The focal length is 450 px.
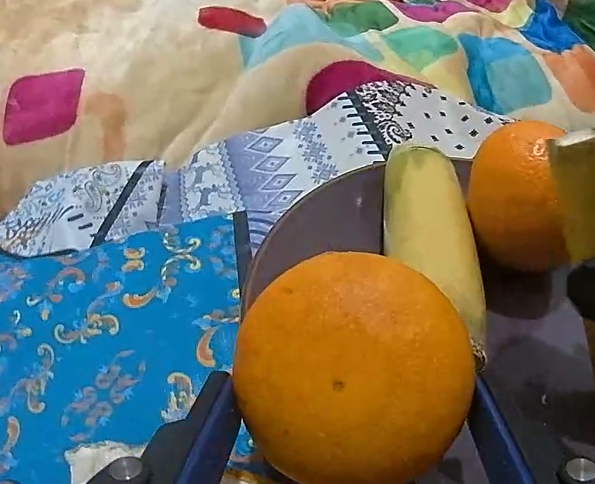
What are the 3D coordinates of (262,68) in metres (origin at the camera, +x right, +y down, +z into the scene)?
(-0.033, -0.149, 0.370)

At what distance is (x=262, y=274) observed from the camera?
0.175m

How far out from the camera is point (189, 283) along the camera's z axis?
194 millimetres

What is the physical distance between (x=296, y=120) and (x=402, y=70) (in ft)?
0.471

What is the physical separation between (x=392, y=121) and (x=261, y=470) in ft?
0.886

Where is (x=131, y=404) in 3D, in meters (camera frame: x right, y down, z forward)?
(-0.065, 0.060, 0.155)

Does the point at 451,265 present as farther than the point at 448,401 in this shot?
Yes

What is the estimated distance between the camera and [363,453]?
0.291 ft

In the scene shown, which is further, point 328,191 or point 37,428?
point 328,191

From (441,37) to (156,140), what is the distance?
13.10 inches

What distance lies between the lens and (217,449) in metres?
0.092

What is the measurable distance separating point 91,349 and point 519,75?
0.504 m

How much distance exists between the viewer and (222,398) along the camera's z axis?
102mm

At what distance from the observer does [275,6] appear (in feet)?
1.873

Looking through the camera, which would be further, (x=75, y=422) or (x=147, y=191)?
(x=147, y=191)

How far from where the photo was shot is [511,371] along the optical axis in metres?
0.154

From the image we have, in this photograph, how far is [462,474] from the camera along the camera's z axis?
126 millimetres

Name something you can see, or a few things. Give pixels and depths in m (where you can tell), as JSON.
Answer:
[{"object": "round brown plate", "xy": [539, 321], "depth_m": 0.170}, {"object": "patterned bedspread", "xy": [47, 321], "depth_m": 0.179}, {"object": "rumpled patchwork quilt", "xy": [355, 41]}]
